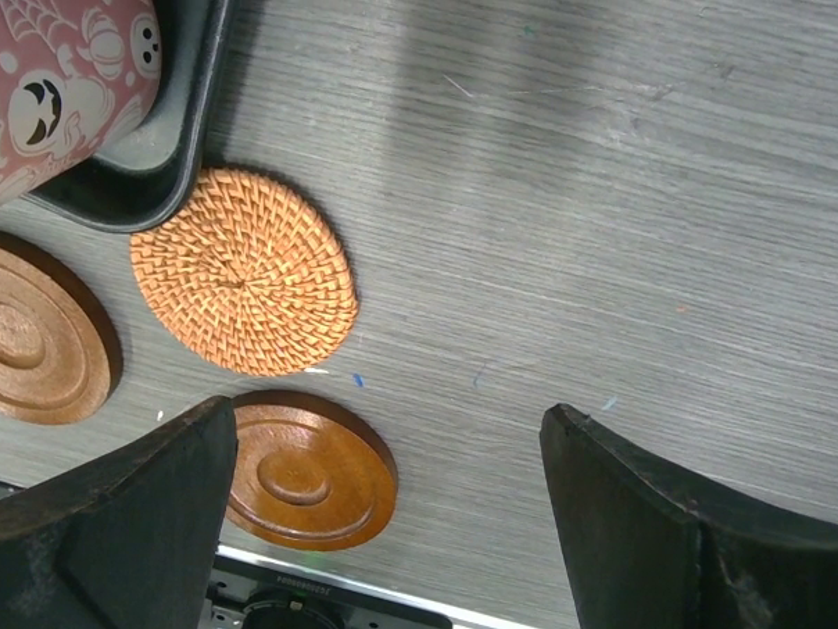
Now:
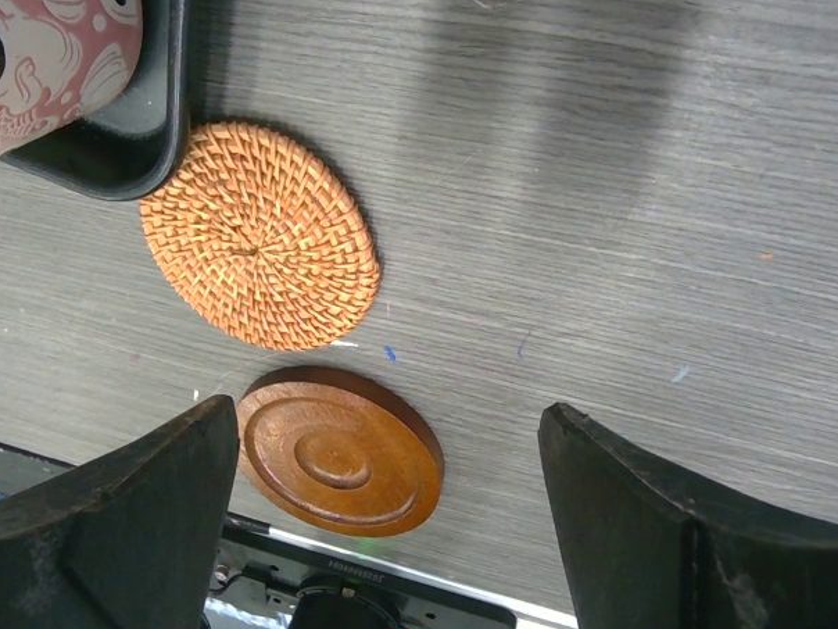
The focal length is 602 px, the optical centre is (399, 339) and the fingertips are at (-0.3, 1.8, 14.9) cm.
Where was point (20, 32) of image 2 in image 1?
[74, 90]
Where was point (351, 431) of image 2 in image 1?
[315, 451]
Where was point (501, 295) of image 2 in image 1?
[463, 332]
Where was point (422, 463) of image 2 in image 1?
[380, 480]
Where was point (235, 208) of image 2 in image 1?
[227, 245]
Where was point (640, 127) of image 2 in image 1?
[587, 201]
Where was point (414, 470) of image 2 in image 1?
[371, 486]
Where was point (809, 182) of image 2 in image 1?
[713, 254]
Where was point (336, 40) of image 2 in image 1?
[338, 109]
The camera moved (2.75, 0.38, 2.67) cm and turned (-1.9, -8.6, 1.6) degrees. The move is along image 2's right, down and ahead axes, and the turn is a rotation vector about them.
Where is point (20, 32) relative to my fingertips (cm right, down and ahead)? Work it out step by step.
Match in image 1: (74, 90)
Lens distortion: small
With the camera's turn undone = (74, 90) rotated by (1.9, 8.6, -1.6) degrees = (173, 91)
Parallax in x = 173 - 20 = 153 px
Pixels from centre = 173 - 399 = -226 px
Depth = (focal length * move right - pixels from centre * move ahead) / parallax = (602 * 2.75 - (-226) * 2.67) / 153 = (1655.5 - (-603.42)) / 153 = 2258.92 / 153 = 14.8 cm
Right of the camera ≈ -9.5 cm
Down from the camera ≈ -7.6 cm
Offset = (right, down, depth) - fingertips = (-9.5, -7.6, 14.8) - (-0.3, 1.8, 14.9) = (-9.2, -9.4, -0.1) cm
Between the fingers? no
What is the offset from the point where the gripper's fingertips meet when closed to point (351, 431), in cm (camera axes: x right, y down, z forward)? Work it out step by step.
Match in image 1: (315, 451)
Lens distortion: small
With the camera's turn undone = (315, 451) rotated by (1.9, 8.6, -1.6) degrees = (409, 431)
Parallax in x = 409 - 351 = 58 px
Pixels from centre = 409 - 399 = 10 px
Depth = (focal length * move right - pixels from centre * move ahead) / parallax = (602 * 2.75 - 10 * 2.67) / 58 = (1655.5 - 26.7) / 58 = 1628.8 / 58 = 28.1 cm
Right of the camera = (x - centre x) * depth / focal length = (351 - 399) * 28.1 / 602 = -2.2 cm
Down from the camera = (y - centre y) * depth / focal length = (431 - 339) * 28.1 / 602 = 4.3 cm
Offset = (right, down, depth) - fingertips = (-2.2, 4.3, 28.1) - (-0.3, 1.8, 14.9) = (-1.9, 2.5, 13.2) cm
Between the fingers? no
